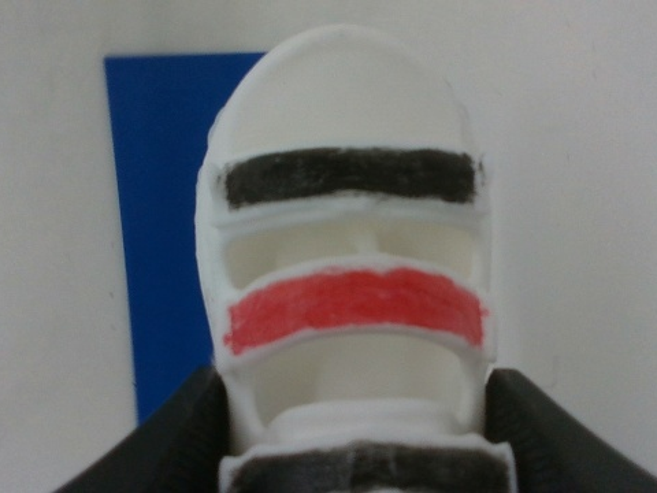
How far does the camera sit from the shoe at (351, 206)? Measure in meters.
about 0.100 m
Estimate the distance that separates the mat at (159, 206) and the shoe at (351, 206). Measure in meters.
about 0.156 m
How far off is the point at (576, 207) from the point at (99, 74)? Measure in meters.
about 0.202 m
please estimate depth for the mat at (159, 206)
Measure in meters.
about 0.240 m
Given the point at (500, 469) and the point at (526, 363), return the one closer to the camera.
the point at (500, 469)
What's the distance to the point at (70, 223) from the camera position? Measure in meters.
about 0.236 m
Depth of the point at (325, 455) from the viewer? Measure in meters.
about 0.084 m
